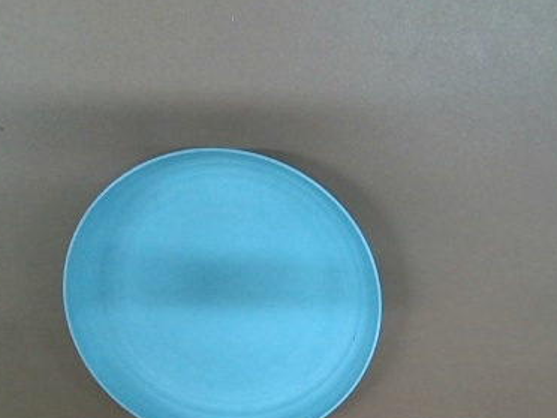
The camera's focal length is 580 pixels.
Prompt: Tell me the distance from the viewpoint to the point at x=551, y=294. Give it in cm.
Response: 35.7cm

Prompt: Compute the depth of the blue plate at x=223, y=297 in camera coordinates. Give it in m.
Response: 0.381m

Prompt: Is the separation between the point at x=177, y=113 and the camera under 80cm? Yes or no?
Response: yes

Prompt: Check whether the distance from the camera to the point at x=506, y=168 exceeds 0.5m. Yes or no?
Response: no

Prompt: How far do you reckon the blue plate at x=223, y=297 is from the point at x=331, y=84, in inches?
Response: 6.0in

